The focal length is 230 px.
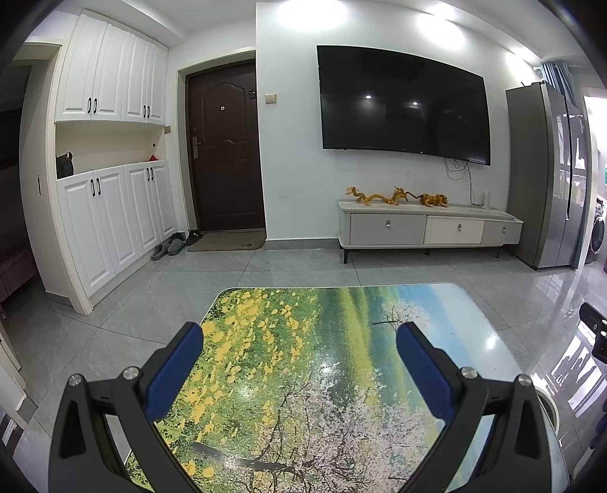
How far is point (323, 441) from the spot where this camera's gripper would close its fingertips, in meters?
0.201

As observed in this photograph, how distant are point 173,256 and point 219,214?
78.6 centimetres

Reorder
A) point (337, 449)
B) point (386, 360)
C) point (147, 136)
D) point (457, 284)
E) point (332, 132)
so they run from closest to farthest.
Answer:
point (337, 449) < point (386, 360) < point (457, 284) < point (332, 132) < point (147, 136)

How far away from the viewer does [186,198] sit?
2335 millimetres

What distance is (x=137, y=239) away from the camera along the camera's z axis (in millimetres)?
1737

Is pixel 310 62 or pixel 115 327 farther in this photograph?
pixel 310 62

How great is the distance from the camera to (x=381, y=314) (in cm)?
42.6

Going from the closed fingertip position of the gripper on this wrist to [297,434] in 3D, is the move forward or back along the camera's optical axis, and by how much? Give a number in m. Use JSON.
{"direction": "forward", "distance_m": 0.089}

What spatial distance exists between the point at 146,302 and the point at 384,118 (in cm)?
215.0

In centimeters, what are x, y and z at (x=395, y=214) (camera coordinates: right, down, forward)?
(67.0, -28.9, 152.9)

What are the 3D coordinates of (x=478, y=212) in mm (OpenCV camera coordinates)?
(1524, -368, 1540)

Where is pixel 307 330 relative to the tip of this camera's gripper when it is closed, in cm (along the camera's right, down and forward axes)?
(1.2, 9.9, 27.3)

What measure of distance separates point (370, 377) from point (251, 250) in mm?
1836

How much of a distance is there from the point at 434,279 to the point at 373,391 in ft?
4.574

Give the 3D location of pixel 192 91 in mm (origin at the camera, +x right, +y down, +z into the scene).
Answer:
(-1241, -1888, 1986)

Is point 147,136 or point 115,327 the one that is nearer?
point 115,327

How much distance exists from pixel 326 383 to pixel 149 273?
76.22 inches

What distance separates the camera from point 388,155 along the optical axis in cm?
163.2

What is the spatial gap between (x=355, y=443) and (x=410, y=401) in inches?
3.76

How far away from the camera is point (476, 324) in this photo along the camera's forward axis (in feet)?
1.141

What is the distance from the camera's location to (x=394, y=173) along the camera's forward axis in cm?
168.9

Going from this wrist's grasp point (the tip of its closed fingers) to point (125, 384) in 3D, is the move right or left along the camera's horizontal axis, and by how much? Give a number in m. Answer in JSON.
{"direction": "left", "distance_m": 0.059}

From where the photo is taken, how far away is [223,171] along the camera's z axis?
7.724ft

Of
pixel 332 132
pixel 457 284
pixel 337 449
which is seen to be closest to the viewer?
pixel 337 449

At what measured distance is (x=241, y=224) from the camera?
8.423ft

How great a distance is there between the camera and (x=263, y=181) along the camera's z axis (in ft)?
5.931

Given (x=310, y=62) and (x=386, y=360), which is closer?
(x=386, y=360)
